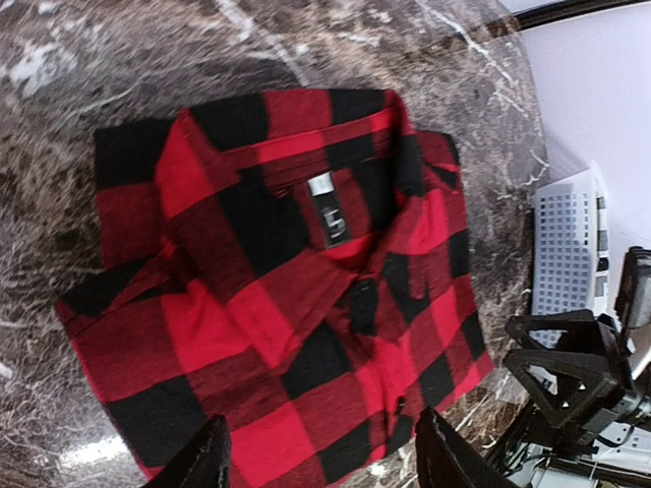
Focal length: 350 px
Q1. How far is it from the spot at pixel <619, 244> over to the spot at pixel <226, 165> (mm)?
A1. 730 millimetres

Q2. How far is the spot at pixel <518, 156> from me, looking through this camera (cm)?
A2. 42.6 centimetres

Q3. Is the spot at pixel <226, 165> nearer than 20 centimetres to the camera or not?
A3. yes

